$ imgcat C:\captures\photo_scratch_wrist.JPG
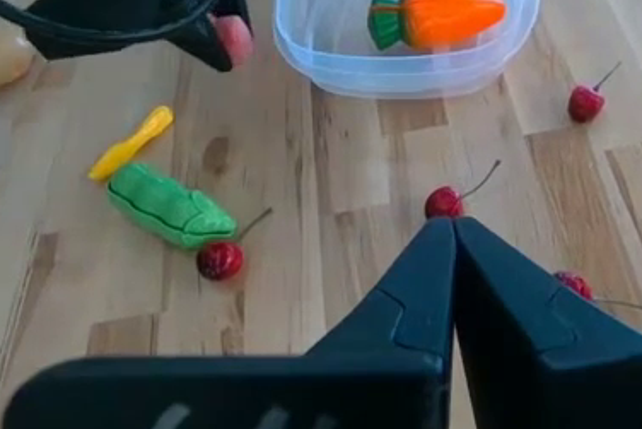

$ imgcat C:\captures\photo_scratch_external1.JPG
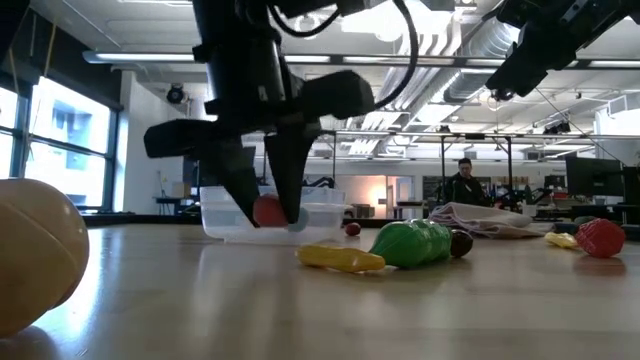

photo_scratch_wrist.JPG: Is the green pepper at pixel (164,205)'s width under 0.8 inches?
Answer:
no
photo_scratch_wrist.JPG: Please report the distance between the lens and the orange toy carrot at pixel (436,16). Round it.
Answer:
Estimated at 15 inches.
